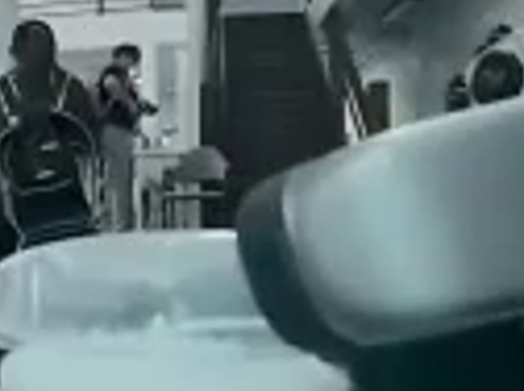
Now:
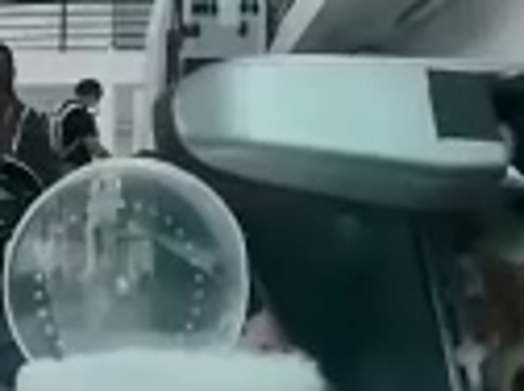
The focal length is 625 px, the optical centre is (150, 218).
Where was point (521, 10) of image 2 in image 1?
out of view
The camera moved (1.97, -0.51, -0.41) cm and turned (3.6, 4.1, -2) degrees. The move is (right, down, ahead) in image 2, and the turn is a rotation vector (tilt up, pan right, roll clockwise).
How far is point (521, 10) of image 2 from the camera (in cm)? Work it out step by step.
Same point in image 1: out of view, so can't triangulate
Depth ~ 398.6 cm
